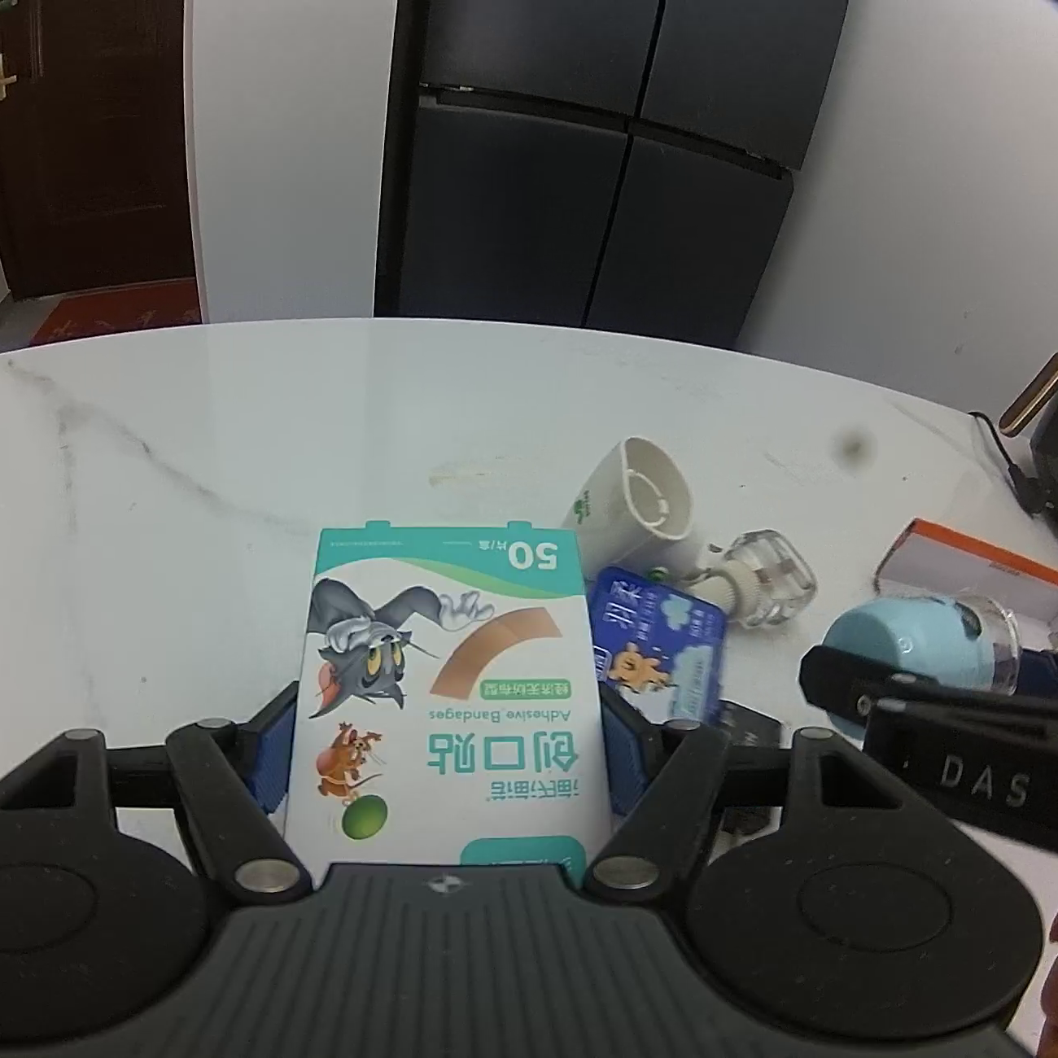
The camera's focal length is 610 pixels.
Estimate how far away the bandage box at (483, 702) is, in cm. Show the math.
Physical size ≈ 6.5 cm
Opposite edges: (297, 702), (597, 702)
Size in the image = 597 - 297 = 300 px
Distance from the camera = focal length · physical size / size in the image = 610 · 6.5 / 300 = 13.2 cm
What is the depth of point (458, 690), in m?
0.13
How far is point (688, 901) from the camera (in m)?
0.05
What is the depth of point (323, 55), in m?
0.72
